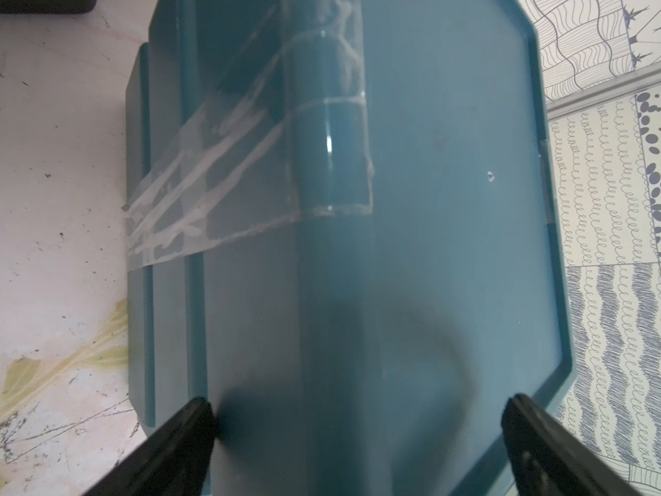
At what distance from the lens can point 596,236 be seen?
1.949 feet

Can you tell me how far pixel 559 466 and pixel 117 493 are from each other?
9.6cm

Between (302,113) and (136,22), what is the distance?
271 millimetres

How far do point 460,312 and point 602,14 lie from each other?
1.985ft

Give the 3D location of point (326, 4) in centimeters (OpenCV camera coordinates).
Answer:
(-0.1, -5.0, 6.7)

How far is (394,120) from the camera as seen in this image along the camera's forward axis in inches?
3.46

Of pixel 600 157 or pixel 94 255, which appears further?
pixel 600 157

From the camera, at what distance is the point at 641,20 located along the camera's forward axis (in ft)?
1.40

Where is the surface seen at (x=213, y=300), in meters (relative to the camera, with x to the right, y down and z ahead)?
(-0.037, 0.015, 0.102)

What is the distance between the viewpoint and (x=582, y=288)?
1.995 feet

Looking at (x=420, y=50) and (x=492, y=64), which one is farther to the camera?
(x=492, y=64)

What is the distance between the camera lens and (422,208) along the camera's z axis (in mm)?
95

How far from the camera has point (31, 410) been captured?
0.20m

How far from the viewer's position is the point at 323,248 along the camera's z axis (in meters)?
0.06

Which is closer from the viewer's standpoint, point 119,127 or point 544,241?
point 544,241

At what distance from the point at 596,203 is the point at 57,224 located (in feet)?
2.75

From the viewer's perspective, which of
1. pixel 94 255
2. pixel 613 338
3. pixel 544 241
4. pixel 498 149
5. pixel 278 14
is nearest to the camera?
pixel 278 14

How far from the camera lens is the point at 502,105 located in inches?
5.72

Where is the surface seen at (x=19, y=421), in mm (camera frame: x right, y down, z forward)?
(-177, 93, 197)

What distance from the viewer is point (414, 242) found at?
0.09m

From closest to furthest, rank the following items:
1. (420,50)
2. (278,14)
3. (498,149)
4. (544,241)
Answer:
1. (278,14)
2. (420,50)
3. (498,149)
4. (544,241)

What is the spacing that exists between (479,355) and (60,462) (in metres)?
0.25

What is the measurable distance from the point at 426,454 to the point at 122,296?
22.5 cm
